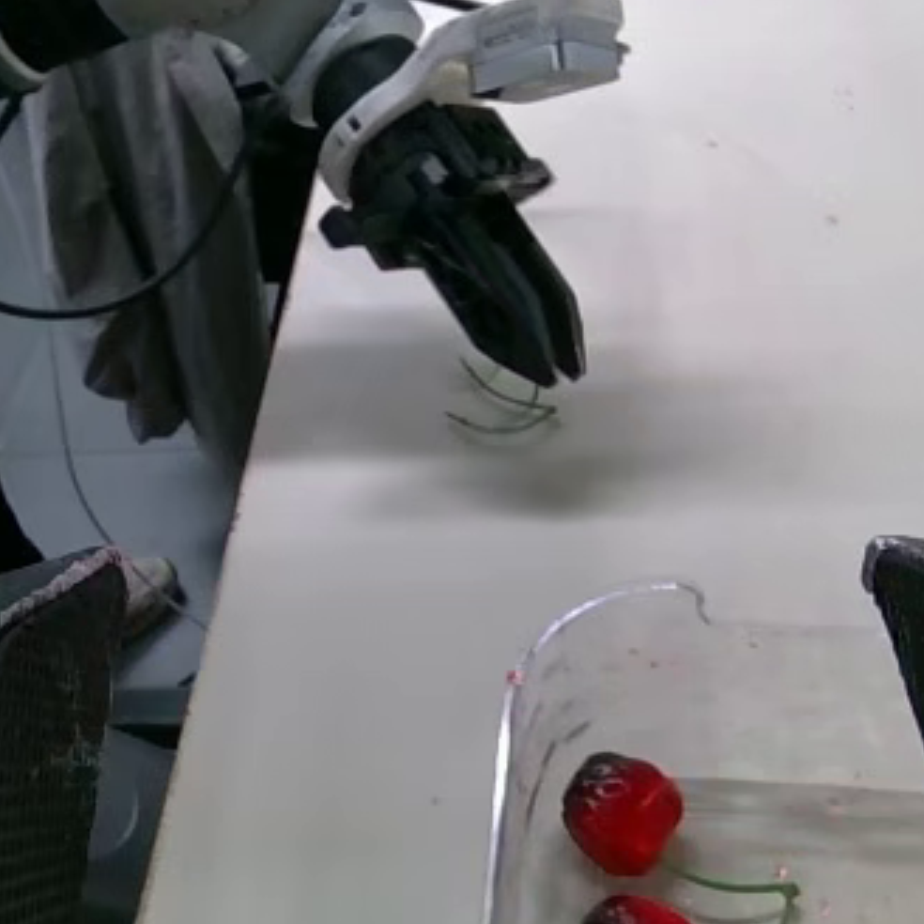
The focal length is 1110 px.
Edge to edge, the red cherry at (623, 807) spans 30 mm.
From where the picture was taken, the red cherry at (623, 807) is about 294 mm away.
